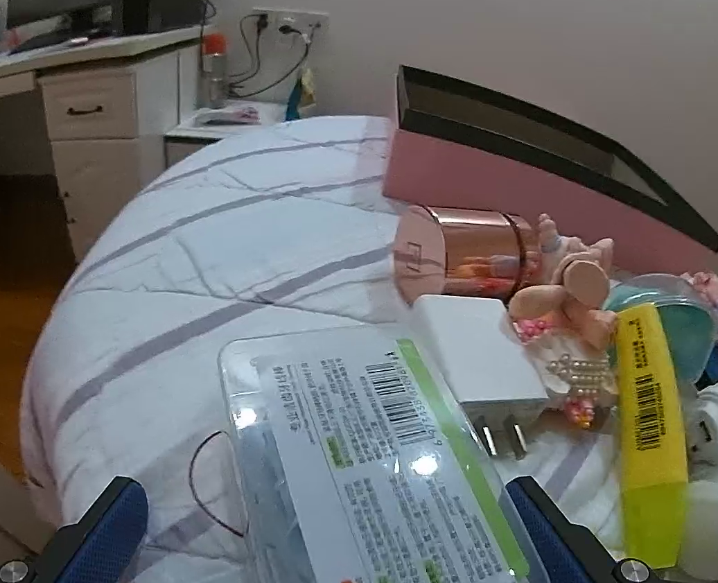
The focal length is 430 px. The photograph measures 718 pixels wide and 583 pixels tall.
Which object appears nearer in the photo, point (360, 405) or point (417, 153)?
point (360, 405)

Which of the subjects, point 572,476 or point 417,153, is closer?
point 572,476

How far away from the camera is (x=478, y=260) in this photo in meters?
0.16

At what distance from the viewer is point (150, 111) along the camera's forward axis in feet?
3.07

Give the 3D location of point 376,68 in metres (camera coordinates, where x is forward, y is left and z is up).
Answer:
(1.259, -0.071, 0.731)

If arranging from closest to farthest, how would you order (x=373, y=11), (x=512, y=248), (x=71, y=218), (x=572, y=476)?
(x=572, y=476) < (x=512, y=248) < (x=71, y=218) < (x=373, y=11)

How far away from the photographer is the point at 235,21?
46.05 inches

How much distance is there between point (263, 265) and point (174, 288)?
0.130 feet

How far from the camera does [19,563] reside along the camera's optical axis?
5.1cm

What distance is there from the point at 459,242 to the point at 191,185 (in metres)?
0.16

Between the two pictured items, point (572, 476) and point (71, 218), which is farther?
point (71, 218)

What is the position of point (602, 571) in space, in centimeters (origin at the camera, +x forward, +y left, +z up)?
(6.1, -5.0, -5.2)

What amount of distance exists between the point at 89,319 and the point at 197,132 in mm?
1082

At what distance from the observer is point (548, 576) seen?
0.07 meters

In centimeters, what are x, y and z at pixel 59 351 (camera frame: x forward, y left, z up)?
(12.6, 10.8, -1.8)

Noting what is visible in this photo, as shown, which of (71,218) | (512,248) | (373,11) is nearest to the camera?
(512,248)

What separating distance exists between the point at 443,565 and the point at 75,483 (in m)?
0.10

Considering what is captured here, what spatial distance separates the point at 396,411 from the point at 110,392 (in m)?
0.09

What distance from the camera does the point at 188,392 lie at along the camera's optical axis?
0.12 metres

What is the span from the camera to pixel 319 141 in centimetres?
31.9

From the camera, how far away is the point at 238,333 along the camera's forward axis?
0.479 feet

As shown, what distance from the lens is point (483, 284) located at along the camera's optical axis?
0.539ft

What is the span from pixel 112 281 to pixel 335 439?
0.12 m
